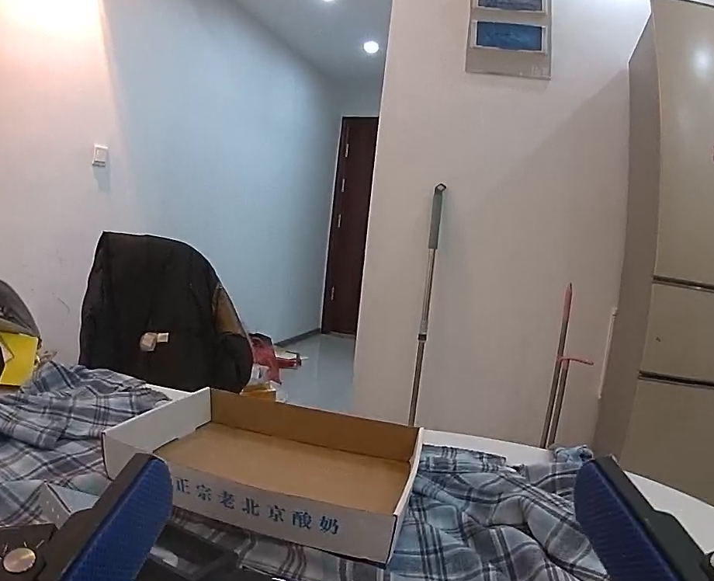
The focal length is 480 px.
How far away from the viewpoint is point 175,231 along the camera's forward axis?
8.460 feet

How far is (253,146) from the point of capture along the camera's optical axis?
322.4cm

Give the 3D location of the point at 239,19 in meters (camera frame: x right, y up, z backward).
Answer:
(-0.792, 1.823, -2.769)

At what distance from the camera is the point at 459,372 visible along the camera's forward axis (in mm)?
1699

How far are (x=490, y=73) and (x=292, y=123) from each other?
2.404 metres

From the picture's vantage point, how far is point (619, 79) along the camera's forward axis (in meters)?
1.453

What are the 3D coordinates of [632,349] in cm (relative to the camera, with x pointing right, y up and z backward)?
(77.8, -15.6, -117.9)

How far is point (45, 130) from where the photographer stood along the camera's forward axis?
161.3cm

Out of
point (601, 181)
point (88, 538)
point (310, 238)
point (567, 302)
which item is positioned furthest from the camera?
point (310, 238)

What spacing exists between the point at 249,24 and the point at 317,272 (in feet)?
7.959

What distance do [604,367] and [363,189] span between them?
342.5 centimetres

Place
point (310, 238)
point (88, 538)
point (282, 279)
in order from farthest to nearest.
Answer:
point (310, 238)
point (282, 279)
point (88, 538)

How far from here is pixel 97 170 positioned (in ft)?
6.409

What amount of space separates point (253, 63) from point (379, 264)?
2112 millimetres

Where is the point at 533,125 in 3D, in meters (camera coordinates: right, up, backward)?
(0.636, 0.609, -1.584)

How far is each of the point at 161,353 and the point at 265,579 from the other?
1407 millimetres

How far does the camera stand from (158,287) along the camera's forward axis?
153.9 centimetres

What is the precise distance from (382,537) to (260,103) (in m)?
3.375

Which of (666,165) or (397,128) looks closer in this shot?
(666,165)

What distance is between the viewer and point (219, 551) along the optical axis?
265 millimetres

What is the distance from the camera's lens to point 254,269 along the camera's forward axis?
137.18 inches

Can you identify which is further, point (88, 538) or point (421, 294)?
point (421, 294)

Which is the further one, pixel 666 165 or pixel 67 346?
pixel 67 346
